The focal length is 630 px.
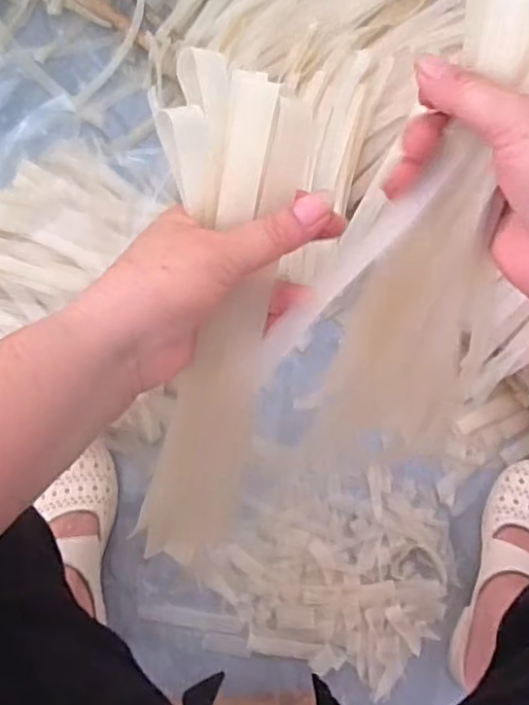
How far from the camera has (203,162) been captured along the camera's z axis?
0.967 ft

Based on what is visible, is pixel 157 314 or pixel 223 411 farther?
pixel 223 411

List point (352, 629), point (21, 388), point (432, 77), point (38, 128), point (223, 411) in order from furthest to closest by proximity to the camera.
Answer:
point (38, 128), point (352, 629), point (223, 411), point (432, 77), point (21, 388)

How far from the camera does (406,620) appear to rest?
67.7cm

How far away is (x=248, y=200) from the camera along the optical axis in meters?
0.300

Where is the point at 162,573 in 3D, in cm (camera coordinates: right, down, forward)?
(-11.0, 23.7, 68.2)

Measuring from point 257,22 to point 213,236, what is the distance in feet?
2.157

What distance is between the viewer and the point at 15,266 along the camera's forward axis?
2.215ft

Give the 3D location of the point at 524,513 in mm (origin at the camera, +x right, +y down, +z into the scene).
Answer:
(274, 169, 685)

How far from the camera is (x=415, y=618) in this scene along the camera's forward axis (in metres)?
0.677

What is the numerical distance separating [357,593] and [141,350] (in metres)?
0.503

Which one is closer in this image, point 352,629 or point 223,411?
point 223,411

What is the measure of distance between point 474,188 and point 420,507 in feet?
1.648

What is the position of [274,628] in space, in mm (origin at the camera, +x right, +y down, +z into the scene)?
(10, 289, 672)

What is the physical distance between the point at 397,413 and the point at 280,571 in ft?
1.285

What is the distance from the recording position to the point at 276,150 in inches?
11.67

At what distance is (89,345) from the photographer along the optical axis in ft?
0.860

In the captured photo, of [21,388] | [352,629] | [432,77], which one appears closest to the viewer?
[21,388]

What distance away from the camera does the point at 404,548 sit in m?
0.704

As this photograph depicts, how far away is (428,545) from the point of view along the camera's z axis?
2.308 ft

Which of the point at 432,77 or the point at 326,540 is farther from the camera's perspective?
the point at 326,540

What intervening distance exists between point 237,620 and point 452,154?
1.800ft

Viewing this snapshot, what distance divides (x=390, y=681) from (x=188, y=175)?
58.3 centimetres
